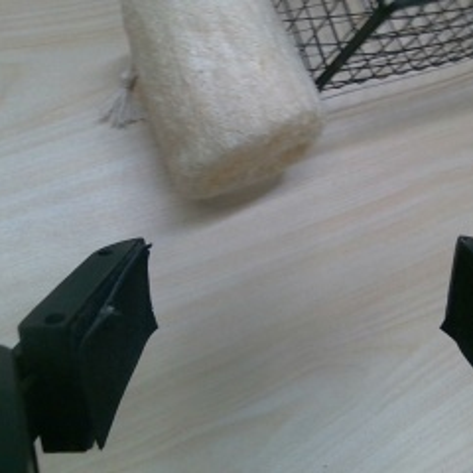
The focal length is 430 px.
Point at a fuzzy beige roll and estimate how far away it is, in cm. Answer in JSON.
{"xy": [227, 91], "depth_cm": 14.0}
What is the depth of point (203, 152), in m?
0.143
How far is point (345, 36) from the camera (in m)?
0.228
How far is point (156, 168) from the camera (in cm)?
19.3
